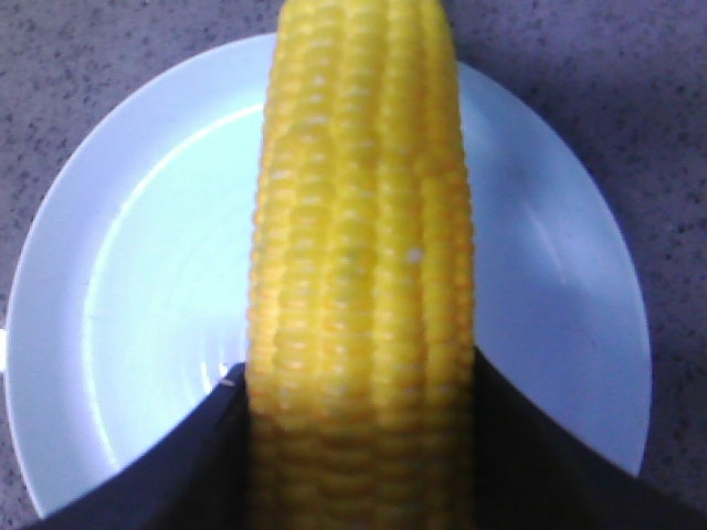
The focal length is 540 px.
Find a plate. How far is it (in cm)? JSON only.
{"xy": [126, 320], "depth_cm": 18.0}
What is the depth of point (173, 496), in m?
0.066
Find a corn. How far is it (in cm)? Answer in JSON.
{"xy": [361, 309], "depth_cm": 8.5}
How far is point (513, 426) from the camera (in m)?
0.085
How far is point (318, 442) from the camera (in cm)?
8.3
